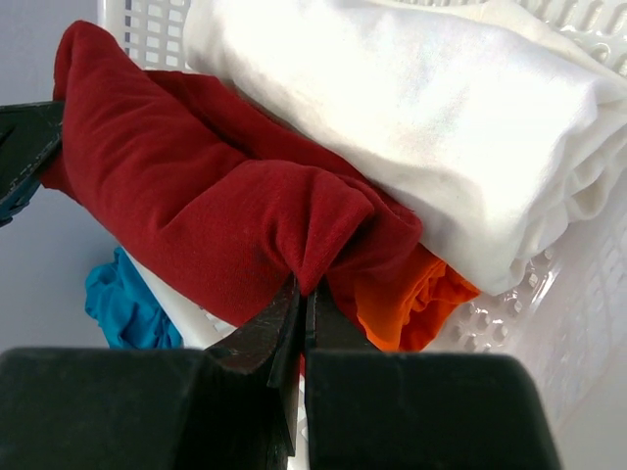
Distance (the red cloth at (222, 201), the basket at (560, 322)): 6.3 in
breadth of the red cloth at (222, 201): 3.8 in
